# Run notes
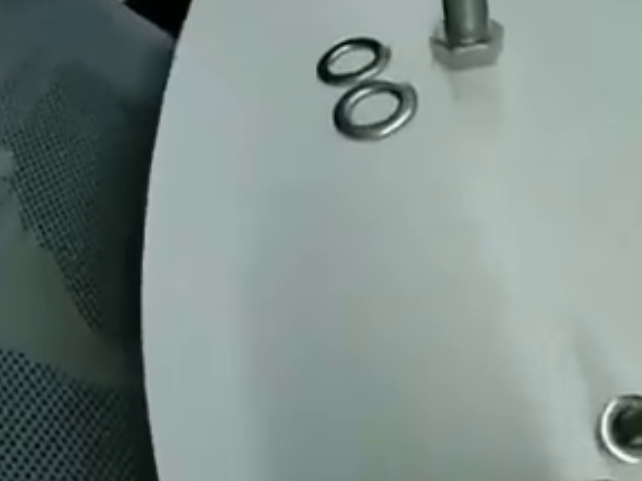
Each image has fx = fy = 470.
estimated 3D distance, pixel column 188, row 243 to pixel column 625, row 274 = 17.2 centimetres.
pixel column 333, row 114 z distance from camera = 20.8 centimetres.
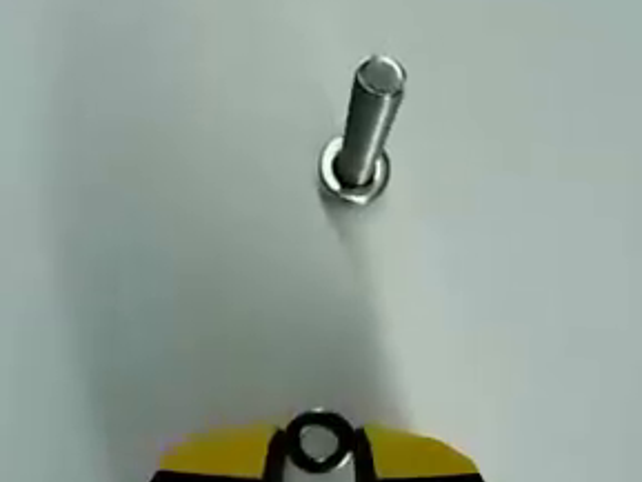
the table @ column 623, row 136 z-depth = 15.0 centimetres.
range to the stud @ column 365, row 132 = 9.9 centimetres.
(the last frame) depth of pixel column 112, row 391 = 12.6 centimetres.
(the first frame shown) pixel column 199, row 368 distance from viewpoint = 16.9 centimetres.
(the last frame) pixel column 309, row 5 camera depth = 15.3 centimetres.
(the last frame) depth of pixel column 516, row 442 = 12.8 centimetres.
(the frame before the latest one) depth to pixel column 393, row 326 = 15.0 centimetres.
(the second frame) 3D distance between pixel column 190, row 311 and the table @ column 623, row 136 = 16.6 centimetres.
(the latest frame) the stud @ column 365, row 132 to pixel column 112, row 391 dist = 10.3 centimetres.
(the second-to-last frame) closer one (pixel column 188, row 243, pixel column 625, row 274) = Pixel column 625, row 274.
